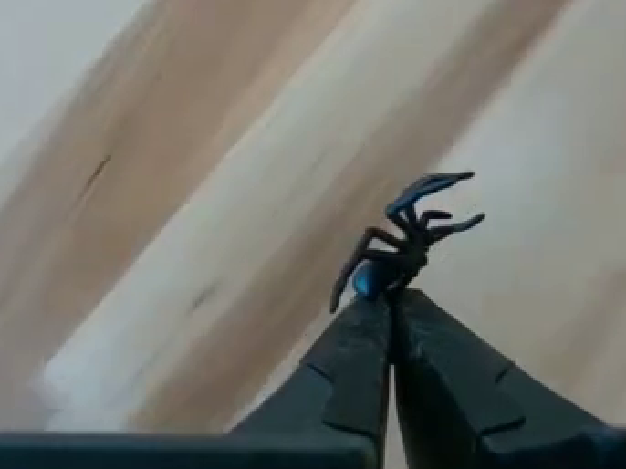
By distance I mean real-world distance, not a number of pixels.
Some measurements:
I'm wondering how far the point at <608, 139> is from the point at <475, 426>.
approx. 119 mm

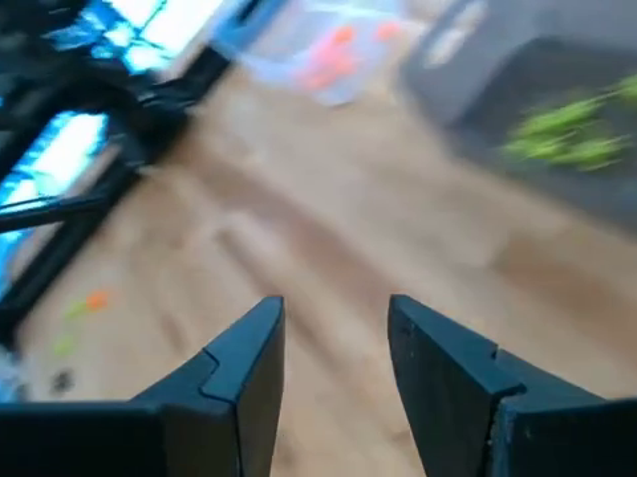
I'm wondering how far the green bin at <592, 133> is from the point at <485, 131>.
approx. 74 mm

